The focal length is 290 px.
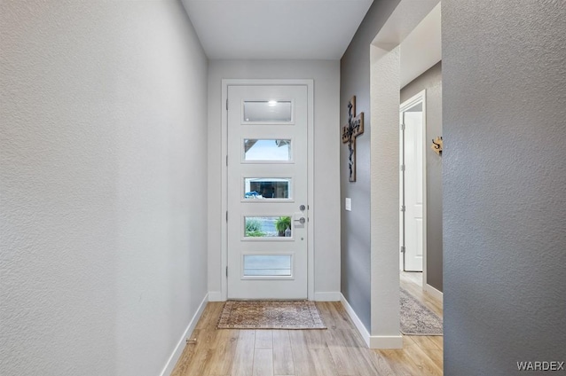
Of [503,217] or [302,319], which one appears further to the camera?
[302,319]

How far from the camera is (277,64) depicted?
318 centimetres

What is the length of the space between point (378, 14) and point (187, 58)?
1502mm

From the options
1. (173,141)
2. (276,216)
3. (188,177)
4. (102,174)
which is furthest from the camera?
(276,216)

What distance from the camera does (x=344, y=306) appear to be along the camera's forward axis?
2.96 m

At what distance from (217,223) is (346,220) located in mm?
1375

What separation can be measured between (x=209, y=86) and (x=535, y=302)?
3121 mm

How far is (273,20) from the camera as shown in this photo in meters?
2.40

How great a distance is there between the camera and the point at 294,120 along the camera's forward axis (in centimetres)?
319

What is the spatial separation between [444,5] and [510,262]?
111 centimetres

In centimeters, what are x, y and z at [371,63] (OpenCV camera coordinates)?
(69, -97, 226)

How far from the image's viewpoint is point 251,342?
2.28m

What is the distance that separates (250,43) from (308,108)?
2.89ft

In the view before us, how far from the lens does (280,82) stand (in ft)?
10.4

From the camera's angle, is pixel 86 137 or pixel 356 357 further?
pixel 356 357

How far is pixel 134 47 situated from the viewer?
142 centimetres

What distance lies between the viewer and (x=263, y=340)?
2.32 meters

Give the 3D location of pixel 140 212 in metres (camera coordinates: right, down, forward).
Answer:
(-0.73, 0.12, 1.49)

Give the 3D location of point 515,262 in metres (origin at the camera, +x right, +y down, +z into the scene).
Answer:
(0.75, 0.24, 0.93)

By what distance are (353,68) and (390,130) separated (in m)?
0.81

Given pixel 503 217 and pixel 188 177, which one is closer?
pixel 503 217

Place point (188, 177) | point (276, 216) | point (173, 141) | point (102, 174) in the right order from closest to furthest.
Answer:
point (102, 174)
point (173, 141)
point (188, 177)
point (276, 216)

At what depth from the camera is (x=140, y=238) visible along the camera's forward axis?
1.49 m
